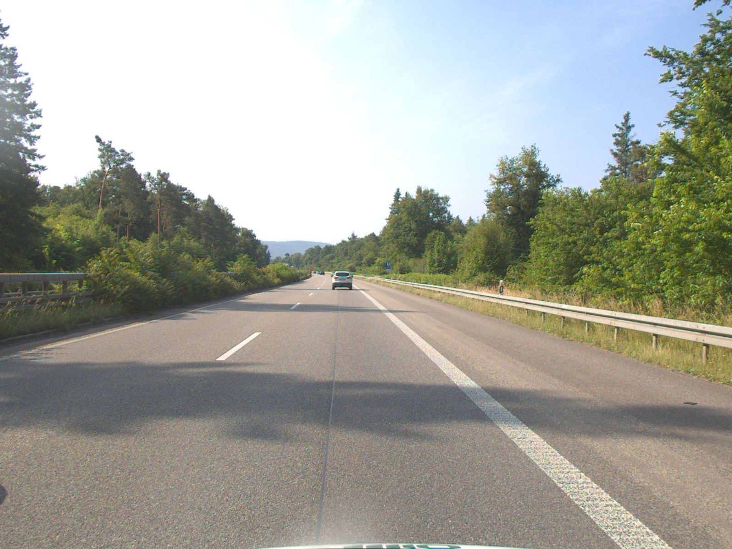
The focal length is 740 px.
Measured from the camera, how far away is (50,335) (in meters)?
16.8

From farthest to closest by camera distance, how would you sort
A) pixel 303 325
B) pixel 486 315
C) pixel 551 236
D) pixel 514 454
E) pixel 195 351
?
pixel 551 236 > pixel 486 315 > pixel 303 325 > pixel 195 351 > pixel 514 454

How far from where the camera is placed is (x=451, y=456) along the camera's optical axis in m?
6.10

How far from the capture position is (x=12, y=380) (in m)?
9.92

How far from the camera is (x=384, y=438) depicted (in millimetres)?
6700

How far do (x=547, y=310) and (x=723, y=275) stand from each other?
7.22 metres

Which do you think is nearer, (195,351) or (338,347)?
(195,351)

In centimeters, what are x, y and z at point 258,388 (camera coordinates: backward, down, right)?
(-960, 141, -140)

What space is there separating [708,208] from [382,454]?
12.9m

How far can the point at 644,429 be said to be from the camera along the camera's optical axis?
7349mm

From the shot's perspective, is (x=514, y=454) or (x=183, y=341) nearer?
(x=514, y=454)

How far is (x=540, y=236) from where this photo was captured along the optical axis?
2997 centimetres

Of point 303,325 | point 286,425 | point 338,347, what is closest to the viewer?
point 286,425

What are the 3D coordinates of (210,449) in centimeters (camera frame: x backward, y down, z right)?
(-628, 142, -132)

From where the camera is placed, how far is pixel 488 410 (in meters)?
8.38

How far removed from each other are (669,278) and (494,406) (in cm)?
1271

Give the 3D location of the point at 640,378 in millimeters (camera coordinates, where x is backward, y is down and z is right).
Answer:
(-10940, 1462, 4057)

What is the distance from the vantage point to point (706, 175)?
20.3 meters

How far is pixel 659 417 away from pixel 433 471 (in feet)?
11.6

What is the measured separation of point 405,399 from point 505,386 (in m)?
1.85

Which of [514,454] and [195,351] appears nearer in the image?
[514,454]

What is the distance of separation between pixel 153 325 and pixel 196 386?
10.8 m

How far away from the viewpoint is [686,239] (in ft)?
64.1
